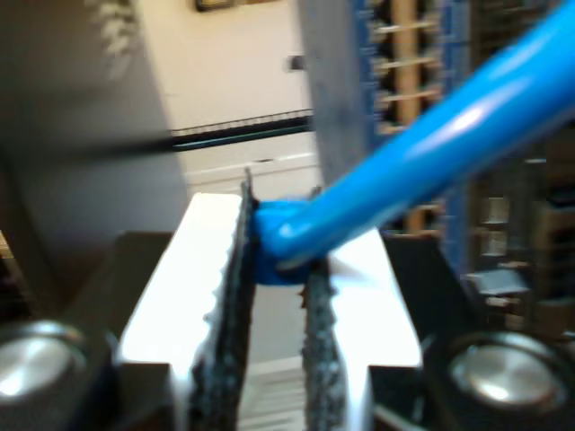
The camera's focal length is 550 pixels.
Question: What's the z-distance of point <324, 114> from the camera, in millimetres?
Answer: 356

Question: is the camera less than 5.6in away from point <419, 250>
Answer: Yes

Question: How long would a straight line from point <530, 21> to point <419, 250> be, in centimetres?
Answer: 16.5

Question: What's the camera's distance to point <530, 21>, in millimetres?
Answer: 217

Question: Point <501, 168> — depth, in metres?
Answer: 0.254

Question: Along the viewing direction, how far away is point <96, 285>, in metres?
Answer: 0.080

